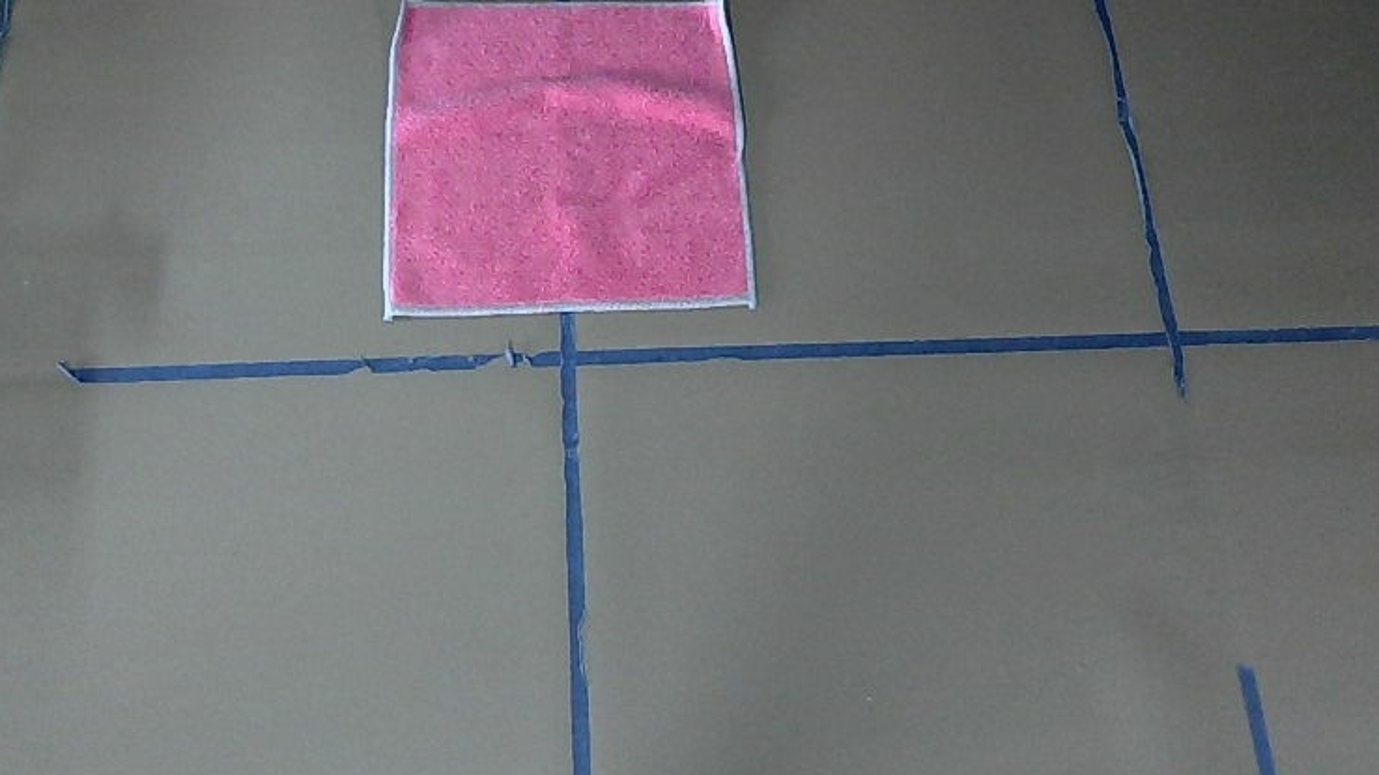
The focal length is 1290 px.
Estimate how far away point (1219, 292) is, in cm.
87.6
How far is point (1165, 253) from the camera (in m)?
0.884
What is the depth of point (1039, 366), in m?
0.848
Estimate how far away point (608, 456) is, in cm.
80.9
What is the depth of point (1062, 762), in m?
0.749
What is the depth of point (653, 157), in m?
0.889
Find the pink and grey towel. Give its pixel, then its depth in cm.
(542, 155), 88.7 cm
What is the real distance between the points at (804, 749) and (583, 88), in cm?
45.3
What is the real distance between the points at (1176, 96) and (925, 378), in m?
0.293
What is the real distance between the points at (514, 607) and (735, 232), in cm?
28.1
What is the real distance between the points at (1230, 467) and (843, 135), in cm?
33.1
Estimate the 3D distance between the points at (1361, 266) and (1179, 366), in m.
0.158
